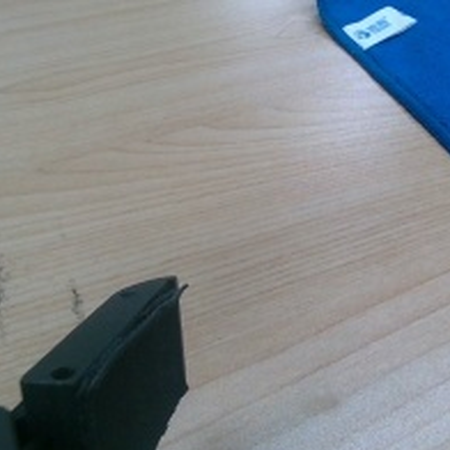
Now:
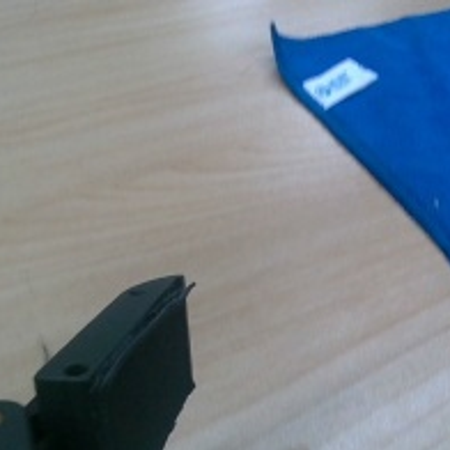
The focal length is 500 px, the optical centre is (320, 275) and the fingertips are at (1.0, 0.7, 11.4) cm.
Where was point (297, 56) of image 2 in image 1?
[338, 4]
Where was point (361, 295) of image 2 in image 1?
[394, 250]
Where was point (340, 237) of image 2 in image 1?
[375, 194]
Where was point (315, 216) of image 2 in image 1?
[349, 173]
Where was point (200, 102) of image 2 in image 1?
[236, 62]
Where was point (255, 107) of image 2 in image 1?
[290, 69]
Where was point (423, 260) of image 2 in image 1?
out of view
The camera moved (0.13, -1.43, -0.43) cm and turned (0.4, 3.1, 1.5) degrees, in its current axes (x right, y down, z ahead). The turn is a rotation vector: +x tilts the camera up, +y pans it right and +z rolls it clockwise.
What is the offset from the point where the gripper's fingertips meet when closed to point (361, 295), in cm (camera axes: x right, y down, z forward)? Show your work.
Same point in image 1: (394, 250)
Lens distortion: small
With the camera's turn undone = (394, 250) rotated by (-0.4, -3.1, -1.5) degrees = (366, 252)
Disparity in y = 252 - 295 = -43 px
Pixels from centre = 252 - 275 = -23 px
Depth = (focal length × move down - pixels from centre × move ahead) / disparity = (500 × (-1.43) - (-23) × (-0.43)) / (-43) = (-715 - 9.89) / (-43) = -724.89 / (-43) = 16.9 cm
Right of the camera = (x - centre x) × depth / focal length = (361 - 320) × 16.9 / 500 = 1.4 cm
Down from the camera = (y - centre y) × depth / focal length = (295 - 275) × 16.9 / 500 = 0.7 cm
Offset = (right, down, depth) - fingertips = (1.4, 0.7, 16.9) - (1.0, 0.7, 11.4) = (0.4, 0.0, 5.5) cm
Between the fingers? no
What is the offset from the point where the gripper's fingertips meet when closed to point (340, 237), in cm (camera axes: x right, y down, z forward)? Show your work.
Same point in image 1: (375, 194)
Lens distortion: small
With the camera's turn undone = (375, 194) rotated by (-0.4, -3.1, -1.5) degrees = (346, 197)
Disparity in y = 197 - 237 = -40 px
Pixels from centre = 197 - 275 = -78 px
Depth = (focal length × move down - pixels from centre × move ahead) / disparity = (500 × (-1.43) - (-78) × (-0.43)) / (-40) = (-715 - 33.54) / (-40) = -748.54 / (-40) = 18.7 cm
Right of the camera = (x - centre x) × depth / focal length = (340 - 320) × 18.7 / 500 = 0.7 cm
Down from the camera = (y - centre y) × depth / focal length = (237 - 275) × 18.7 / 500 = -1.4 cm
Offset = (right, down, depth) - fingertips = (0.7, -1.4, 18.7) - (1.0, 0.7, 11.4) = (-0.3, -2.1, 7.3) cm
Between the fingers? no
